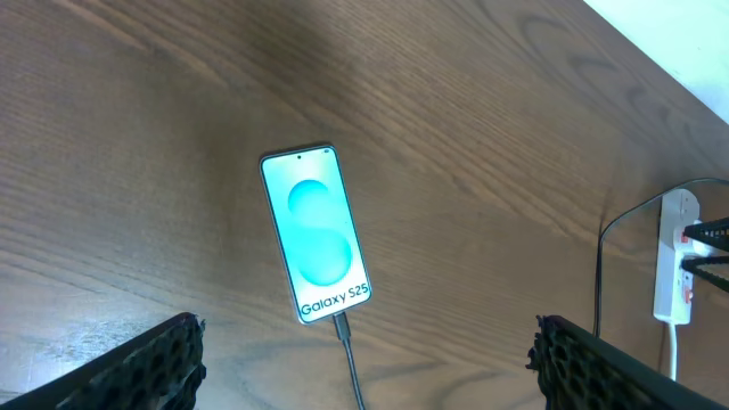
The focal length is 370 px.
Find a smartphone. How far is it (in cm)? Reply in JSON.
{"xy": [300, 170], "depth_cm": 31.9}
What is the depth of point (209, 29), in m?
0.304
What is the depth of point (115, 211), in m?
0.266
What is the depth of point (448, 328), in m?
0.385
